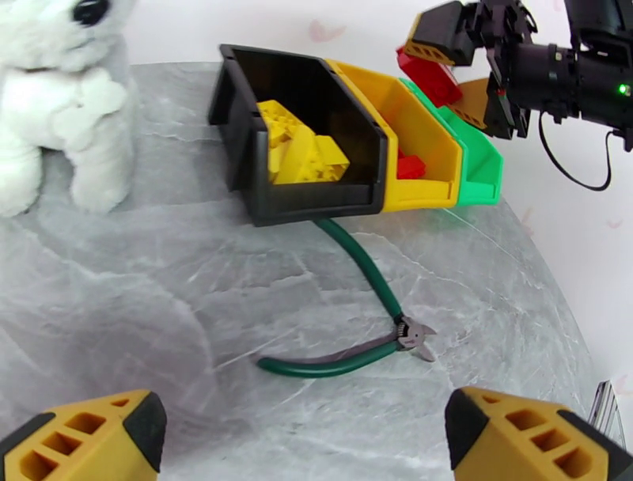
How much do the fingers need to go left or right to get in line with the yellow bin located at (410, 126)? No need to be exact. Don't use digits.

right thirteen centimetres

Does the black bin located at (301, 82) lie closer than 73 centimetres to the tips of the claw? Write 1 for yes and 0 for no.

1

Determine the axial distance between the fingertips and the yellow bin located at (410, 126). No need to be exact. Don't use digits.

thirty-four centimetres

